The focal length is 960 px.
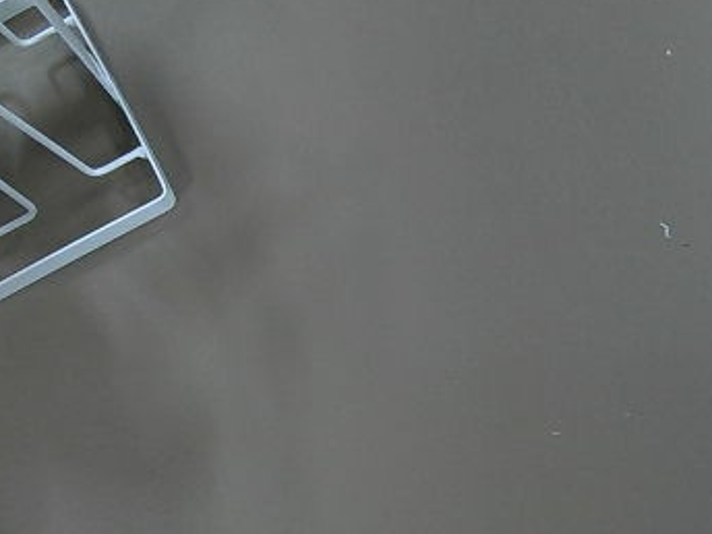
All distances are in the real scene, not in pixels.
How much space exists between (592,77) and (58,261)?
26.4cm

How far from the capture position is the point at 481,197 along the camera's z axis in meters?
0.446

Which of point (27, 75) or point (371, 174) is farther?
point (27, 75)

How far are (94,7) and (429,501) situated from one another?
29.3 centimetres

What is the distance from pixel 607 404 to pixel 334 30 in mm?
221

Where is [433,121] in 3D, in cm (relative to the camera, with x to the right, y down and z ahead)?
(3.7, -6.9, 45.8)

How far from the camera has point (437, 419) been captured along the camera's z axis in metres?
0.421

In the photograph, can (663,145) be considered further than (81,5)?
No

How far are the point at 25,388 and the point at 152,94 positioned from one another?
0.498 ft

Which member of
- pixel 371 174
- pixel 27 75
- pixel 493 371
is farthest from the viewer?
pixel 27 75

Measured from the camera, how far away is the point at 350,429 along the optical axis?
1.393ft

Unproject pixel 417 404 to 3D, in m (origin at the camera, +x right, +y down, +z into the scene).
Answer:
(0.027, 0.061, 0.424)

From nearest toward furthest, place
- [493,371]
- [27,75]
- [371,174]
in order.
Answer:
[493,371] → [371,174] → [27,75]

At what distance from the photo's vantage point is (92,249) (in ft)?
1.505

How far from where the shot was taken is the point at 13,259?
1.515 ft

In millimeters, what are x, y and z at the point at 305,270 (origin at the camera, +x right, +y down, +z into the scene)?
(-23, 2, 446)

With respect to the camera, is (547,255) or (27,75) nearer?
(547,255)

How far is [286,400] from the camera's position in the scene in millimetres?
432

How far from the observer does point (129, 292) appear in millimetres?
454

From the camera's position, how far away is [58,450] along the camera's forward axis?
1.437 ft

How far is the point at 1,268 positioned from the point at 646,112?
0.310 metres

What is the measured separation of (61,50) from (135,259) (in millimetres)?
114

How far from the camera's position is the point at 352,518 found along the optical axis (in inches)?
16.32
